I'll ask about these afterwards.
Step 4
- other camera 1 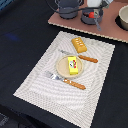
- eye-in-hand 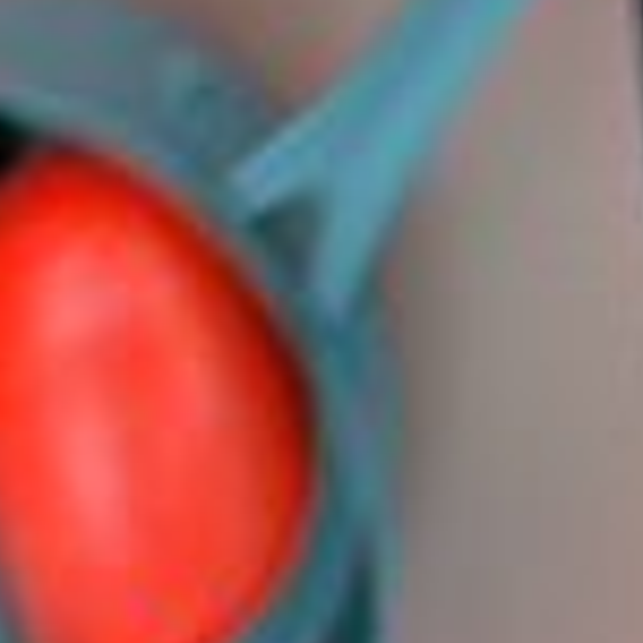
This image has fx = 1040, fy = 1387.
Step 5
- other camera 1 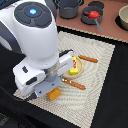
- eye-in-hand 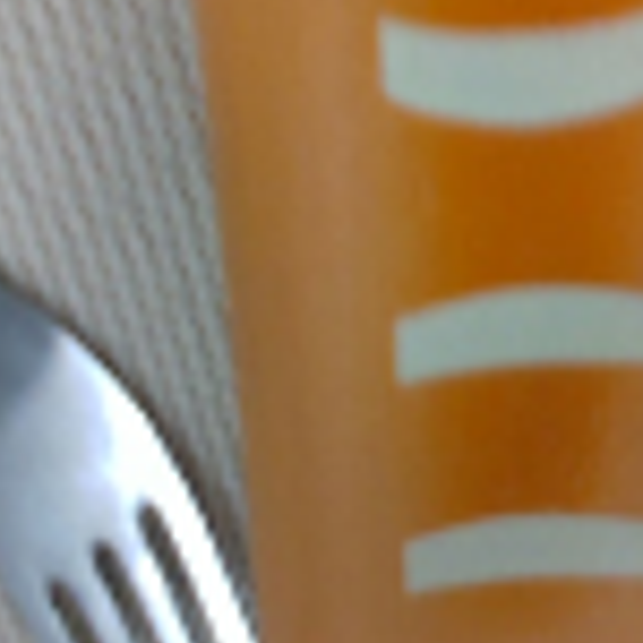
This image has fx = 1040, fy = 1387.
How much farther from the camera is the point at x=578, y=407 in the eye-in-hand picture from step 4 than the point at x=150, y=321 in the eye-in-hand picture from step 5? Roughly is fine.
0.12 m.
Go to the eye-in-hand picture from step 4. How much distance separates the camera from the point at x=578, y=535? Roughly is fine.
0.23 m.
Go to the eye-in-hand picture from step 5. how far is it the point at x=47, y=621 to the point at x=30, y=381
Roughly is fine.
0.02 m.
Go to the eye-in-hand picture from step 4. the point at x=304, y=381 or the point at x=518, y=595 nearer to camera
The point at x=304, y=381.
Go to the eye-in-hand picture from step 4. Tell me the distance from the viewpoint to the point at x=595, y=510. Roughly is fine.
0.23 m.
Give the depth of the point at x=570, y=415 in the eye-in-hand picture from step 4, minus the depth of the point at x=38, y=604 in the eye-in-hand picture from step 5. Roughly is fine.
0.11 m.
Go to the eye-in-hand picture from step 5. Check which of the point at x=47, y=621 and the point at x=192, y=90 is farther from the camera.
The point at x=47, y=621.
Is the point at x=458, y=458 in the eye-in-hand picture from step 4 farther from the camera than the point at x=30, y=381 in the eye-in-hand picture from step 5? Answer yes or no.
Yes.
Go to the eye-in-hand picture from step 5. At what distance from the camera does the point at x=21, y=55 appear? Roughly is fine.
0.10 m.
